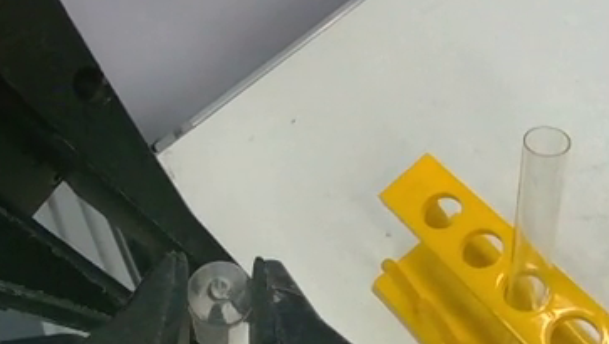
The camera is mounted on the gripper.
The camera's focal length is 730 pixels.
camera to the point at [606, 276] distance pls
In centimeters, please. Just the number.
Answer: 44.9
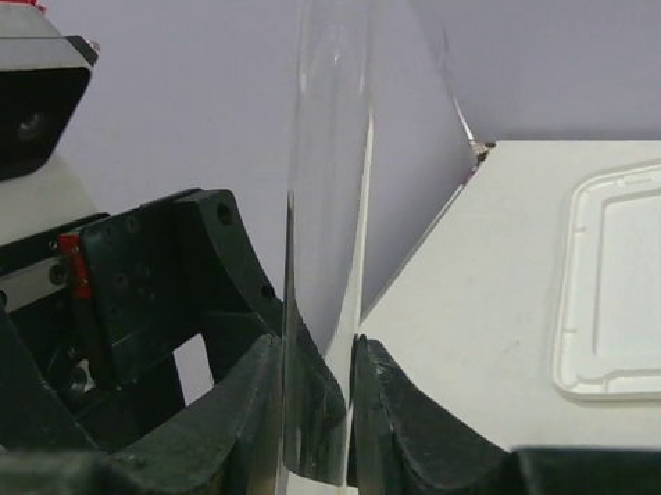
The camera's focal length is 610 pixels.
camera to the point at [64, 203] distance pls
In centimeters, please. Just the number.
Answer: 18.0
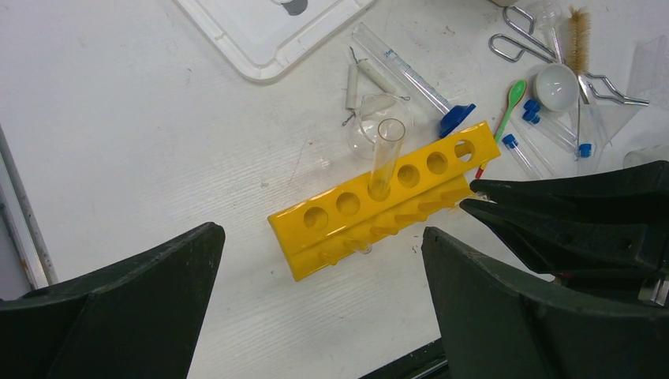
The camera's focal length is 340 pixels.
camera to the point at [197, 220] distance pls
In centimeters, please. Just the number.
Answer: 37.0
